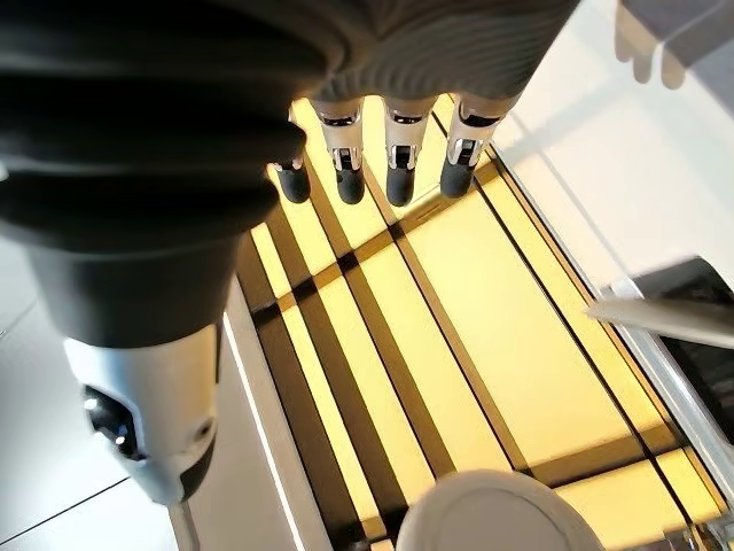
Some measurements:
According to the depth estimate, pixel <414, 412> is 74 centimetres from the camera.
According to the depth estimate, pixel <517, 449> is 64 centimetres from the camera.
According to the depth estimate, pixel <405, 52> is 7 centimetres from the camera.
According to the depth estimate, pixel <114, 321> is 6 centimetres from the camera.
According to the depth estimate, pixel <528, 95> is 33 centimetres from the camera.
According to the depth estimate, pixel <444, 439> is 71 centimetres from the camera.
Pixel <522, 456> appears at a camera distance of 64 centimetres.
